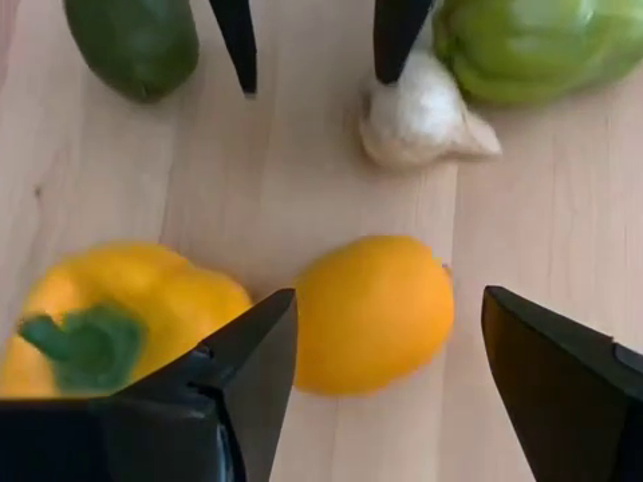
Query: If the green pepper at 547,42 stays put and the white garlic bulb is nudged so they touch, which way is the white garlic bulb nudged, left or right, as the camera sees it?
(1) right (2) left
Result: (1) right
Query: Which would be the incorrect pick if the instruction was 'take the one on the left in this view', the lemon or the green pepper at 547,42?
(1) the lemon (2) the green pepper
Result: (2) the green pepper
Query: If the avocado and the white garlic bulb traded places, would the avocado end up to the left or right of the white garlic bulb?
(1) left (2) right
Result: (2) right
Query: Which of the lemon or the white garlic bulb survives longer if the picture is cropped upward from its bottom?
(1) the white garlic bulb (2) the lemon
Result: (1) the white garlic bulb
Query: Which vertical rule-of-thirds line is the avocado farther from: left or right?
(1) left (2) right
Result: (2) right
Query: In a coordinate system for this image where y increases upward, would the lemon get a lower y value than the avocado?
(1) yes (2) no
Result: (1) yes
